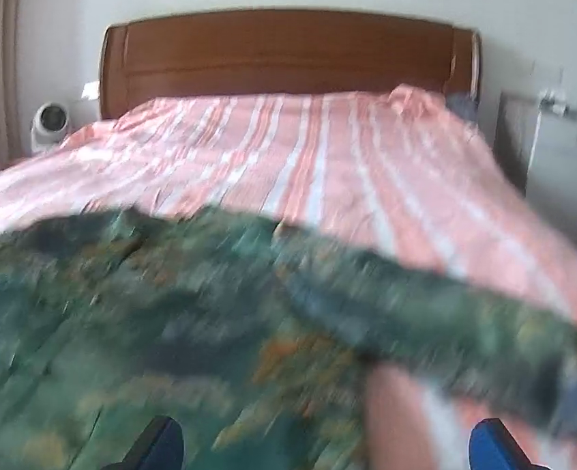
- Find the depth of point (307, 216).
- About 0.77 metres
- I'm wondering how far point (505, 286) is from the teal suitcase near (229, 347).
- Teal suitcase not found
- Locate a green jacket and estimate the distance from the camera (metres).
- (127, 357), 0.31 metres
